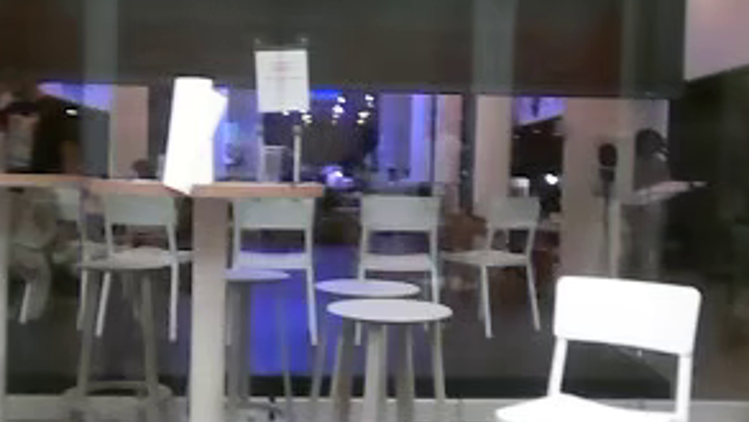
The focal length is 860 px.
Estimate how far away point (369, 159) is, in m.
2.961
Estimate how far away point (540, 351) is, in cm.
308.2
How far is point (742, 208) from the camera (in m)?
3.076
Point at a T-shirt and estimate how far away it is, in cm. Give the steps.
Location: (39, 121)
Edge pixels: (39, 98), (39, 172)
Size in the image = 172 - 98 = 74 px
Actual size ~ 24.1 cm
Depth = focal length * actual size / size in the image = 860 * 24.1 / 74 = 280.1 cm
